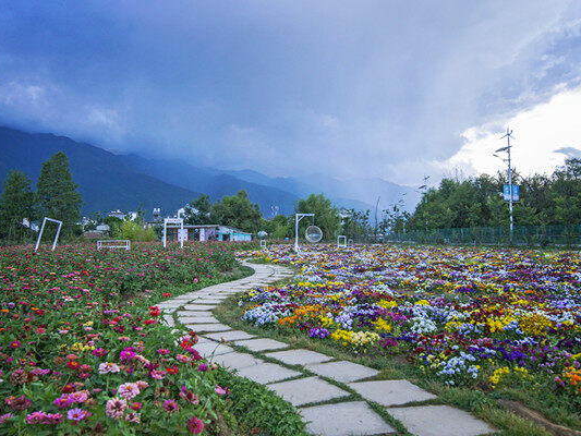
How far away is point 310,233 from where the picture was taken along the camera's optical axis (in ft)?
72.4

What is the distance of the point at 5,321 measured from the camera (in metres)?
2.59

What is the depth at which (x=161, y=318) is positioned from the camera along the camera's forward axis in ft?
8.61

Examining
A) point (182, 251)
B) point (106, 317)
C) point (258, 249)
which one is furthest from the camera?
point (258, 249)

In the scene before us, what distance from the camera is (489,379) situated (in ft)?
9.75

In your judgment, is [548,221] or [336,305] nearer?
[336,305]

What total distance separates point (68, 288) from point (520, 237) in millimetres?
24368

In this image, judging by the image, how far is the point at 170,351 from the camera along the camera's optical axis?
2.16 metres

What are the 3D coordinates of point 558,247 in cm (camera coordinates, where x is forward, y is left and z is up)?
(1991, -1357, -153)

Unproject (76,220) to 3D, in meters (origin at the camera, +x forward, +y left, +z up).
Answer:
(35.30, 21.18, -0.28)

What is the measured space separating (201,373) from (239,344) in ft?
5.97

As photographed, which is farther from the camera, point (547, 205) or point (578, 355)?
point (547, 205)

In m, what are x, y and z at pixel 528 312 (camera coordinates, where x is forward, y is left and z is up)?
(4.64, -2.82, -1.13)

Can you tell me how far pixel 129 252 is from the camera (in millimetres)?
10632

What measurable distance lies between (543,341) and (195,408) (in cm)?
343

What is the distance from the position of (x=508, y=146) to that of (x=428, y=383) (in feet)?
115

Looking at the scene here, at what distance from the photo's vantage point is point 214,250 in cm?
1367

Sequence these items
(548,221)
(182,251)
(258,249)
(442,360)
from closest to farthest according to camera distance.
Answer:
(442,360)
(182,251)
(258,249)
(548,221)

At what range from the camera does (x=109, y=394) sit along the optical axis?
67.6 inches

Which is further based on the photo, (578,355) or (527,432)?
(578,355)

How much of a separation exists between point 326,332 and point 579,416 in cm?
227

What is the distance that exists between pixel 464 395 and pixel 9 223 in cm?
3817

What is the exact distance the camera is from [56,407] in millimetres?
1430
